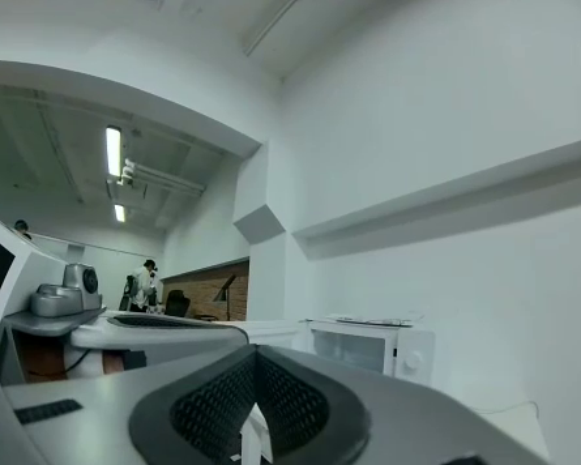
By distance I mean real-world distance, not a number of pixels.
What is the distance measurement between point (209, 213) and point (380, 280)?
2347 mm

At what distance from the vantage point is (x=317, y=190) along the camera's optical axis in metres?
1.105

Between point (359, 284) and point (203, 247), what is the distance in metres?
2.167

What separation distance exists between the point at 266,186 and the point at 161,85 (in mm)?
925

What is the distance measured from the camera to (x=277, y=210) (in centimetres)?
117.0

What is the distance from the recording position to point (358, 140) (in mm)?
969

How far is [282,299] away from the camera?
1052 millimetres

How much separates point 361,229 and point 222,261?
1415mm

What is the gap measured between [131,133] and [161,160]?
1.007 metres

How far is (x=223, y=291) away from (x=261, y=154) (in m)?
1.103

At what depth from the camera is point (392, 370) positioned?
1.461 ft

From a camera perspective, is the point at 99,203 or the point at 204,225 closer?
the point at 204,225

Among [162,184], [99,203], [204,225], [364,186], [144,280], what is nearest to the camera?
[364,186]

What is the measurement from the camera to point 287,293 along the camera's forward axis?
1065 millimetres

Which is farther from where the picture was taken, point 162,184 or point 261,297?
point 162,184

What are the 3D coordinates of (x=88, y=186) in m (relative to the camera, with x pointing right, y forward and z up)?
(-4.733, 3.260, 1.258)

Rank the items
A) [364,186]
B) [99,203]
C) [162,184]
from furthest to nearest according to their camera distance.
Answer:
[99,203]
[162,184]
[364,186]

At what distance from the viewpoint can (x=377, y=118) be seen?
0.908 m

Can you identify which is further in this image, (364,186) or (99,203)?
(99,203)

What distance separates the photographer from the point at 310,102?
135.2 centimetres

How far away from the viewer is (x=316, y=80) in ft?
4.462

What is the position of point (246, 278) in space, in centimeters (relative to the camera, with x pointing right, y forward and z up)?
(-41.3, 178.0, -43.4)

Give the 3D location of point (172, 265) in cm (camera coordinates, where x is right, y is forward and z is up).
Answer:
(-251.5, 373.7, -68.8)
